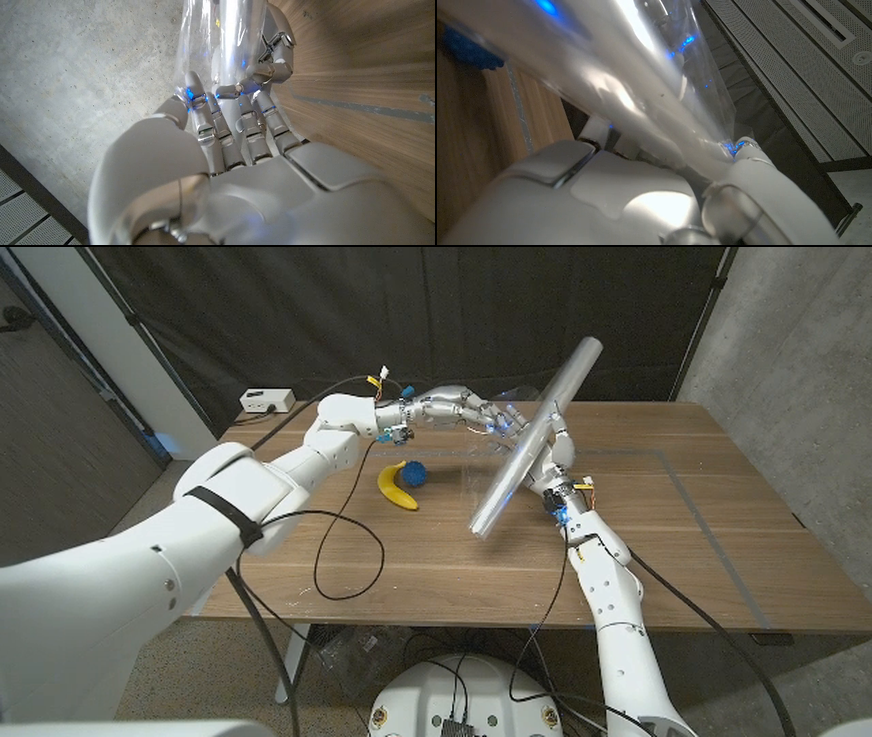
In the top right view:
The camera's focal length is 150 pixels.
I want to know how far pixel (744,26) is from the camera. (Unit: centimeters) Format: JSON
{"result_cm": 77.9}

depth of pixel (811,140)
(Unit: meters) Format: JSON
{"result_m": 0.647}

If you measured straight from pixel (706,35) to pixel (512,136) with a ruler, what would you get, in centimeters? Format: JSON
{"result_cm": 85.0}

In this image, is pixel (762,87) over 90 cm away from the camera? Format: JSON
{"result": false}

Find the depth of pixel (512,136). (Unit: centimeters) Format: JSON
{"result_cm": 22.7}

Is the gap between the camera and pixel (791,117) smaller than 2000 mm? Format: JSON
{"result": true}

